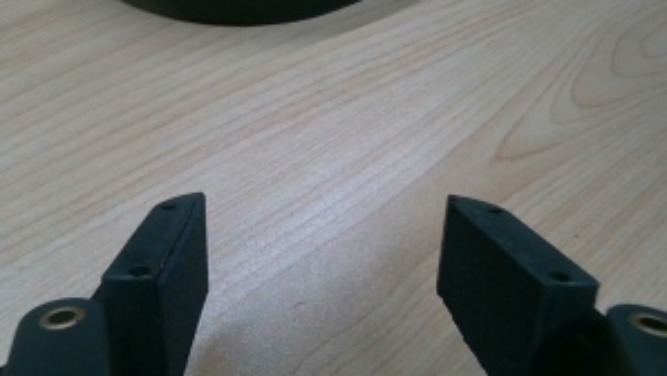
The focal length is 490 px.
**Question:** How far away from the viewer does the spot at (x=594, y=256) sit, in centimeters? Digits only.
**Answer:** 14.5

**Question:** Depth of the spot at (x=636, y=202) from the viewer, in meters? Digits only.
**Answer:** 0.160

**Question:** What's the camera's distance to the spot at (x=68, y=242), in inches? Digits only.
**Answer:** 4.8

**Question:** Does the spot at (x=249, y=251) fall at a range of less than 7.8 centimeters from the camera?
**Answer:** No

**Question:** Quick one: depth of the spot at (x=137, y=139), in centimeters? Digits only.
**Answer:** 14.7

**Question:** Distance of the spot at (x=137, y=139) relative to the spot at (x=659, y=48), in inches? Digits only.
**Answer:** 8.3

